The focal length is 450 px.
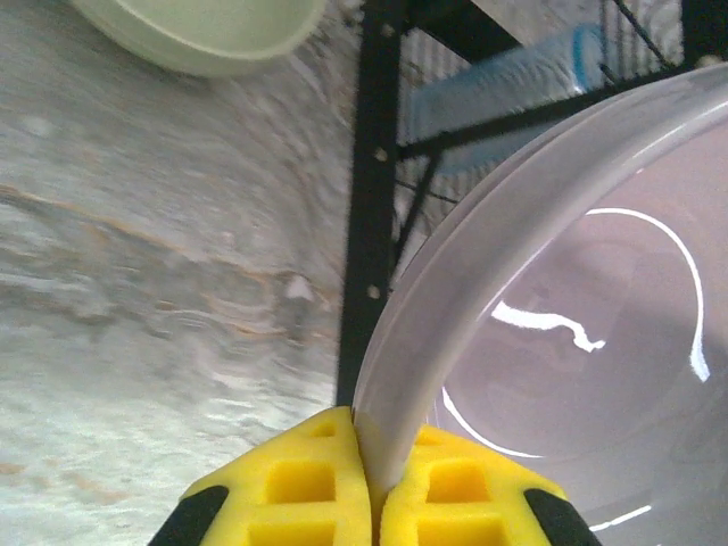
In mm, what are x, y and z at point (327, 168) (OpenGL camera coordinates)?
(-33, 82, -351)

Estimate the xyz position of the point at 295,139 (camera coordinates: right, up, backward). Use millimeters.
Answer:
(-56, 100, -333)

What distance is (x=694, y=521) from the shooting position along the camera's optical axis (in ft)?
0.47

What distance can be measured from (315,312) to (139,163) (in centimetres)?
15.4

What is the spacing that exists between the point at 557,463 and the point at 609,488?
0.02m

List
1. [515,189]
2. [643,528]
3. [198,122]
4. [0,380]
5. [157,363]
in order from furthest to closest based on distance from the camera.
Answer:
[198,122]
[157,363]
[0,380]
[643,528]
[515,189]

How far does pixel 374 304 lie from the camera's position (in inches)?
11.59

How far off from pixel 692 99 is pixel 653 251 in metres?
0.07

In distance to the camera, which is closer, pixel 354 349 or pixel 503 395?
pixel 503 395

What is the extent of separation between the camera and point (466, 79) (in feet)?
1.17

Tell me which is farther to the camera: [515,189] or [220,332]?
[220,332]

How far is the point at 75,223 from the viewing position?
239mm

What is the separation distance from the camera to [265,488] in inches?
2.53

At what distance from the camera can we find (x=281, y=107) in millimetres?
326

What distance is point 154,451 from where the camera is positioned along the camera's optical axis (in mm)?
259

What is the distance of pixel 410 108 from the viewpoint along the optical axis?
39.5 centimetres

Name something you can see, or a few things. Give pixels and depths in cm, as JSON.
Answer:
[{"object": "translucent blue cup", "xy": [501, 85], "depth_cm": 32.8}, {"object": "lavender bowl", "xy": [569, 330], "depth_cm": 13.2}, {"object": "pale yellow-green bowl", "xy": [205, 29], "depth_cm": 28.2}, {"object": "black dish rack", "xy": [366, 171], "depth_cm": 31.2}]

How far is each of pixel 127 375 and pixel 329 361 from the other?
0.460 ft
